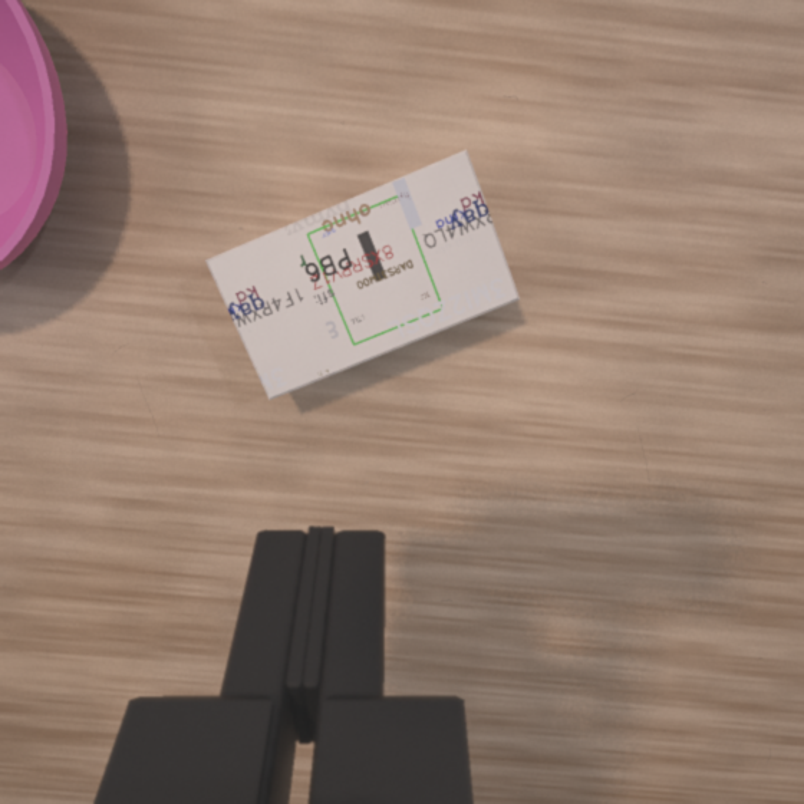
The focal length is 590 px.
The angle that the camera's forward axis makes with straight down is 12 deg.
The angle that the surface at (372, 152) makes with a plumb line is 90 deg.
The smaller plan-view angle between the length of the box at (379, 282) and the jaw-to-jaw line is 23 deg.
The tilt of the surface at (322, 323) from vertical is 90 deg.
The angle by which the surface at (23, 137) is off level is 0 deg.
